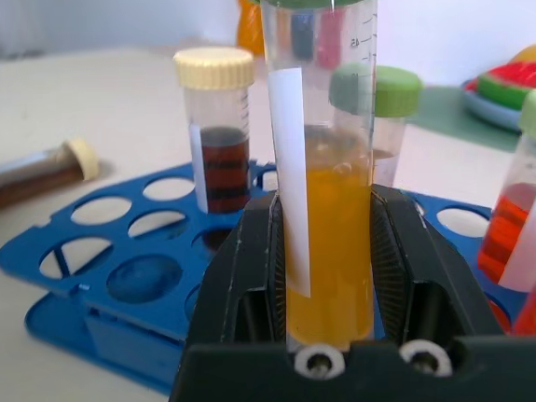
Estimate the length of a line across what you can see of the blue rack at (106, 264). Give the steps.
Real span ≈ 9.3 cm
Edge pixels: (71, 352), (142, 177)
Span in pixels = √((142 − 71)² + (352 − 177)²) = 189 px
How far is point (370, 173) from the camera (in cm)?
9.2
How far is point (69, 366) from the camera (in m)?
0.158
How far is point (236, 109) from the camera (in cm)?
16.2
